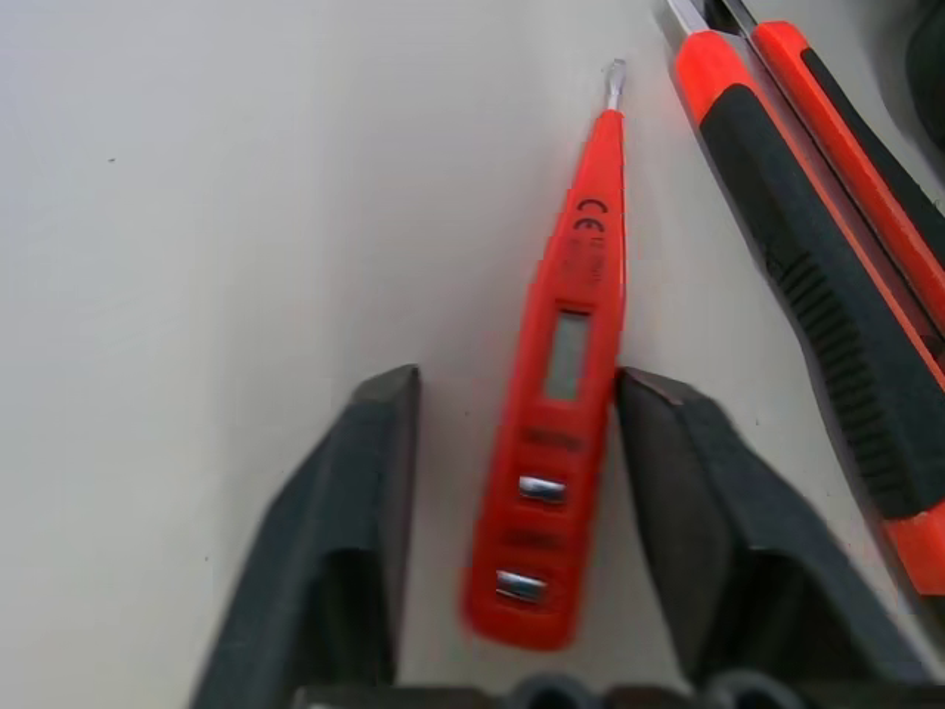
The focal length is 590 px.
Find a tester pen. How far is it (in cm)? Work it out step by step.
Location: (566, 364)
Edges: (519, 344), (615, 362)
Apparent span = √((615 − 519)² + (362 − 344)²) = 98 px
Actual span ≈ 1.6 cm
Distance from the camera = focal length × actual span / apparent span = 590 × 1.6 / 98 = 9.6 cm
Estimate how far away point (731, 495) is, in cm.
6.5
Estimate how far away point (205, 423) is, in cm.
9.7
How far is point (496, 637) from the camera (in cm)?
8.3
